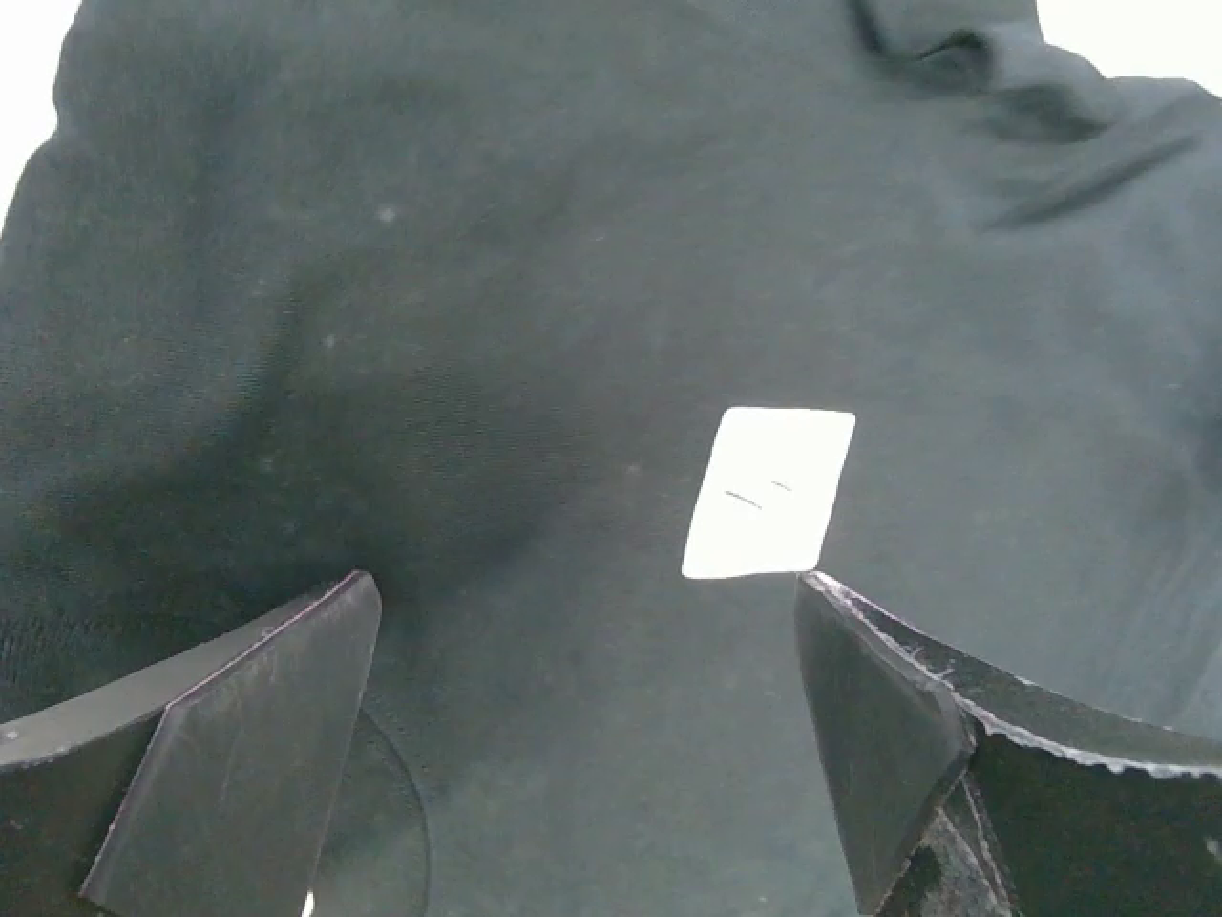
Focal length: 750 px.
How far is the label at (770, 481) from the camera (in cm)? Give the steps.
Real size ≈ 5.0 cm
Edge pixels: (746, 575), (790, 408)
Size in the image = √((790 - 746)² + (575 - 408)²) = 173 px
Depth = focal length × real size / size in the image = 750 × 5.0 / 173 = 21.7 cm
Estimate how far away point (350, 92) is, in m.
0.127
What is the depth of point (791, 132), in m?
0.177
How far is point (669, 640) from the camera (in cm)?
21.0
